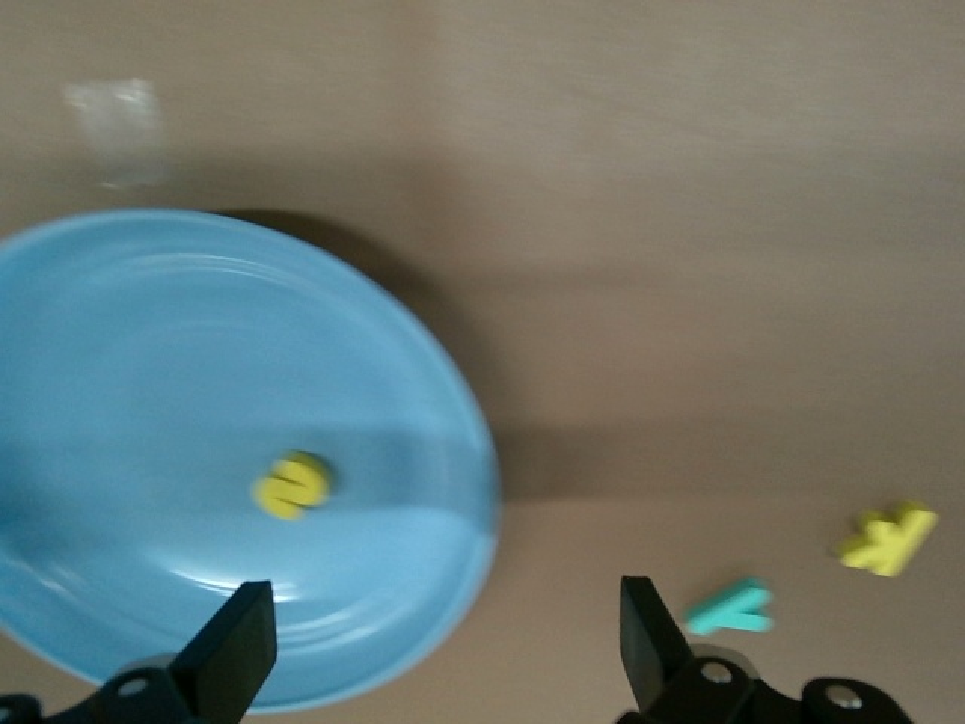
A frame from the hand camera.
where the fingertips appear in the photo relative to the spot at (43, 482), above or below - below
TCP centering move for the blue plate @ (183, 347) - 0.094 metres to the left; 0.066 metres up
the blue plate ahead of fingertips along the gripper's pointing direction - 0.041 metres
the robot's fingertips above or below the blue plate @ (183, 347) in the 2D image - below
